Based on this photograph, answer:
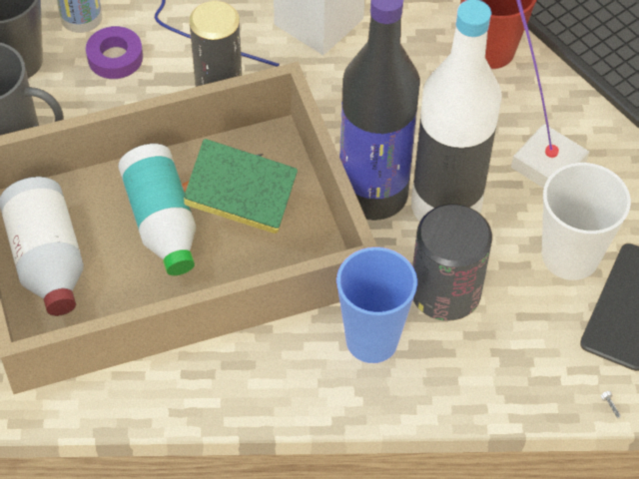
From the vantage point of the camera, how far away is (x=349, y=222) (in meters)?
1.485

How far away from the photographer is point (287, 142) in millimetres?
1614

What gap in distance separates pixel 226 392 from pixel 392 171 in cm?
28.1

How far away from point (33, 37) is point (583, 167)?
616mm

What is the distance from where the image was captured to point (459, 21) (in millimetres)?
1322

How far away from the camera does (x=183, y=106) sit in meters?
1.562

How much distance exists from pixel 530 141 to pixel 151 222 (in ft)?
1.388

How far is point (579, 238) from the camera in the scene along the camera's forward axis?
143.7 centimetres

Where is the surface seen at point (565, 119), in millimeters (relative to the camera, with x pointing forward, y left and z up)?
(1640, -276, 135)

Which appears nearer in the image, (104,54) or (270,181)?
(270,181)

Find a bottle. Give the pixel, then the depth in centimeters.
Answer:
[43, 241], 145.9 centimeters

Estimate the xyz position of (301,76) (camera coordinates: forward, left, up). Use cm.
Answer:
(157.3, 2.0, 17.5)

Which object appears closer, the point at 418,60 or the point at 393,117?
the point at 393,117

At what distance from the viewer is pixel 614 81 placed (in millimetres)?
1649

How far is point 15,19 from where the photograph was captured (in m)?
1.563

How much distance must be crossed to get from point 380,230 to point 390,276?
13.4 centimetres

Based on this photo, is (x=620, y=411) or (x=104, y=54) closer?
(x=620, y=411)

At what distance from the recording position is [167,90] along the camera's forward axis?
1657 millimetres
